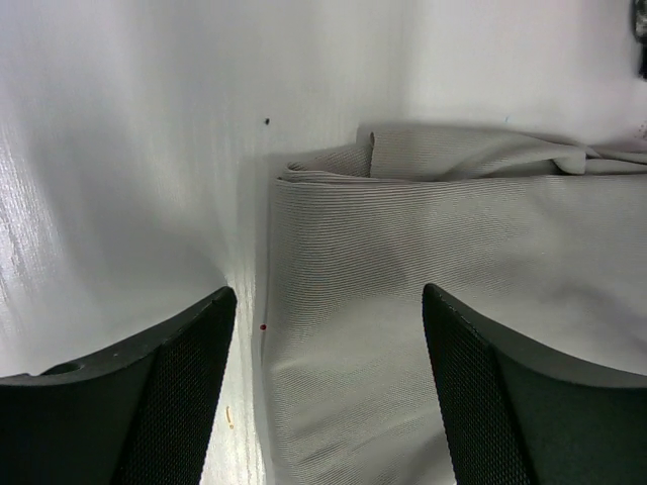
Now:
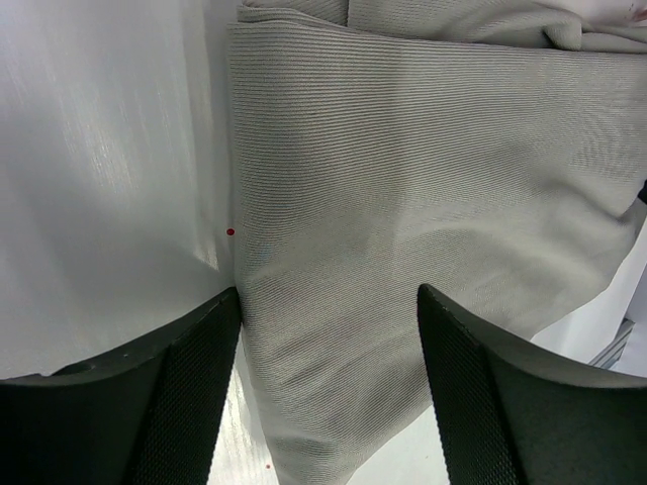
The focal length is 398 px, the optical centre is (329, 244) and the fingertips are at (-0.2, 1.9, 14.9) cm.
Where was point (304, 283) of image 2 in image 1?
[323, 373]
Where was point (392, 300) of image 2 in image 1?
[404, 390]
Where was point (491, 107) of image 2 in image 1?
[493, 228]
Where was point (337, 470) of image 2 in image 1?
out of view
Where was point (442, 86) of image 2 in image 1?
[446, 215]
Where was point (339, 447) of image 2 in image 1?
out of view
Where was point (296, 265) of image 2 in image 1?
[316, 358]
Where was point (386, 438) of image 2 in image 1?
out of view
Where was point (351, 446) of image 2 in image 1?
out of view
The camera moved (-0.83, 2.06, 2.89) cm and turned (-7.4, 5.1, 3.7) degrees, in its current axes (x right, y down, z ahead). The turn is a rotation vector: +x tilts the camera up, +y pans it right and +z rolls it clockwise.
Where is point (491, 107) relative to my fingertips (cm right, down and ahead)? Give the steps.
Same point in image 1: (493, 228)
Lens distortion: small
Without the rotation = (493, 228) rotated by (7.4, -5.1, -3.7) degrees = (452, 168)
Shift in y = 168 - 107 = 61 px
Pixels from centre = 168 - 244 = -76 px
Depth = (focal length * move down - pixels from centre * move ahead) / shift = (398 * 2.06 - (-76) * 2.89) / 61 = (819.88 - (-219.64)) / 61 = 1039.52 / 61 = 17.0 cm
Right of the camera = (x - centre x) * depth / focal length = (491 - 329) * 17.0 / 398 = 6.9 cm
Down from the camera = (y - centre y) * depth / focal length = (107 - 244) * 17.0 / 398 = -5.9 cm
Offset = (right, down, depth) - fingertips = (6.9, -5.9, 17.0) - (-0.2, 1.9, 14.9) = (7.1, -7.8, 2.1) cm
Is that point where the fingertips would close? no
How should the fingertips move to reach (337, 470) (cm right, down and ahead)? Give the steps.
Same point in image 1: out of view, so can't triangulate
Estimated depth: about 17.3 cm
Right of the camera: about 0.4 cm
Down from the camera: about 10.0 cm
Offset = (right, down, depth) - fingertips = (0.4, 10.0, 17.3) - (-0.2, 1.9, 14.9) = (0.6, 8.1, 2.4) cm
Is that point where the fingertips would close? no
